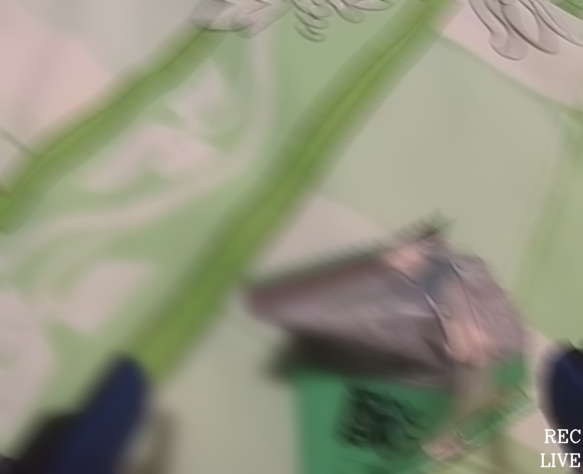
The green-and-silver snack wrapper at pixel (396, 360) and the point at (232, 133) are 11.3 centimetres apart.
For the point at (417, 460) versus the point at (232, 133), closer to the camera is the point at (417, 460).
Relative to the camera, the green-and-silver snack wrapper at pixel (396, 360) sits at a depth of 12.1 centimetres.
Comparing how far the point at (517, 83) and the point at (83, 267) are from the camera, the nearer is the point at (83, 267).
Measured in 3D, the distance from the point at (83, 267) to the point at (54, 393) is 4.3 centimetres.
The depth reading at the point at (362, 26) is 23.5 centimetres.
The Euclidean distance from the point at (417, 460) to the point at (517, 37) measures 22.0 centimetres.
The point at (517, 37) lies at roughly 24.6 centimetres from the camera.
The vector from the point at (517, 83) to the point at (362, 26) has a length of 8.0 centimetres.
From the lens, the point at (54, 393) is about 13.9 centimetres away.
